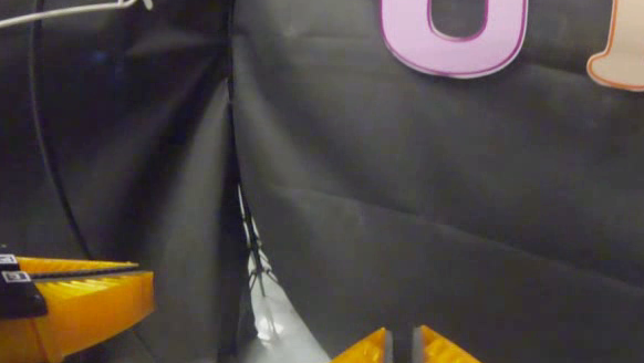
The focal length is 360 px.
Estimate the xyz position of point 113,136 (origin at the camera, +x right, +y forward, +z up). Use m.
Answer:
(-0.425, 0.618, 0.100)

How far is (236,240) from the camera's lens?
915 mm

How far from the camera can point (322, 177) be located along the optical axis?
69.6 cm

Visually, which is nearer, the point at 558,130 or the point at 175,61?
the point at 558,130

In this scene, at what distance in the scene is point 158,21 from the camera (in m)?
0.59

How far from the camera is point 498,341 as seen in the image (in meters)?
0.59

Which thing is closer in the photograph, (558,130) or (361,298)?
(558,130)

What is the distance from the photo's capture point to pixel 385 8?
518mm

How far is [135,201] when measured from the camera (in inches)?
26.95

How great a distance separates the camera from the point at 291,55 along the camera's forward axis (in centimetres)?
64.8

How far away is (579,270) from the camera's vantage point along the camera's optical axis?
453 millimetres

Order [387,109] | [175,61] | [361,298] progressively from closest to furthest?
[387,109]
[175,61]
[361,298]

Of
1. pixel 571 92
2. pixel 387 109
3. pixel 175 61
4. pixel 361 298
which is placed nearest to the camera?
pixel 571 92

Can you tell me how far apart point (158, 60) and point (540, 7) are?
2.213 ft

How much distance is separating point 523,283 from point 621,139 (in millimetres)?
330

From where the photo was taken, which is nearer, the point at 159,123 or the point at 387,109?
the point at 387,109

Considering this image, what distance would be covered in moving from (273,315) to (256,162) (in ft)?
2.27

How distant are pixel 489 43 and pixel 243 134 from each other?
56.0 centimetres

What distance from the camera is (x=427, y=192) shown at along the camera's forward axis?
57.3 centimetres

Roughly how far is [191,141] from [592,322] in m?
0.92

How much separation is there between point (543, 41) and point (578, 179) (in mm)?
238

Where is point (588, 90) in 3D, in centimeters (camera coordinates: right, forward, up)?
(35.4, 36.7, 14.9)

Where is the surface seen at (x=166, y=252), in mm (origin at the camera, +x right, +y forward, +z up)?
(-376, 769, -184)
